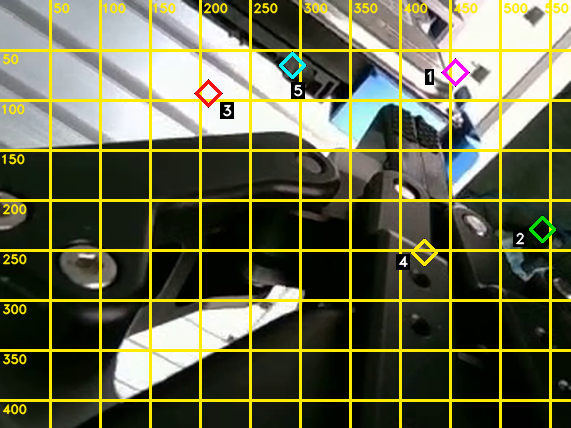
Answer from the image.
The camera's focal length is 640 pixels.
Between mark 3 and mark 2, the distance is 112 centimetres.
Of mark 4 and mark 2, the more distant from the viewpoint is mark 2.
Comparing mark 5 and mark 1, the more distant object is mark 1.
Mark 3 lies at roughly 35 centimetres from the camera.
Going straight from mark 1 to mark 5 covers 18 centimetres.
